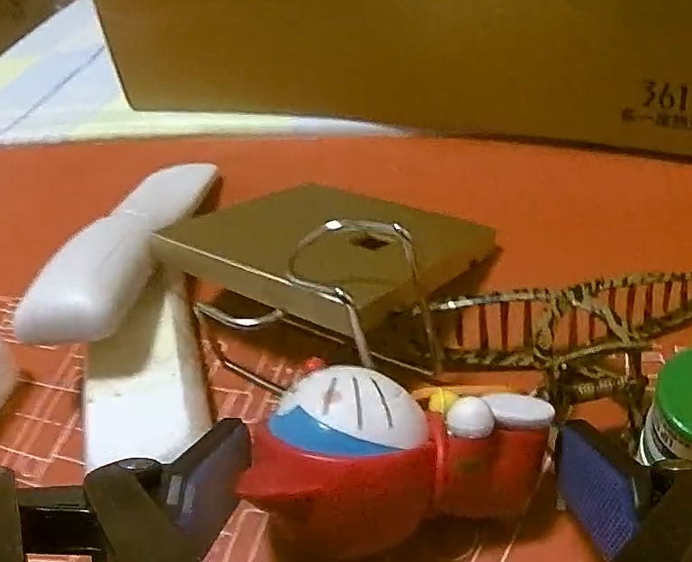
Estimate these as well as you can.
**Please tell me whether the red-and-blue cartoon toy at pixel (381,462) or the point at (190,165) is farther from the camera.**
the point at (190,165)

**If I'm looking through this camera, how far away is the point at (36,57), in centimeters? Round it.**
52 centimeters

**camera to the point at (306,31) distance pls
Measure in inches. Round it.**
12 inches

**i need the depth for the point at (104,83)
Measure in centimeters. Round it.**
44 centimeters

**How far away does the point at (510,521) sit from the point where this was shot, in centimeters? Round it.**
16 centimeters

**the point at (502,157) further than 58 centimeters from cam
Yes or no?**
no

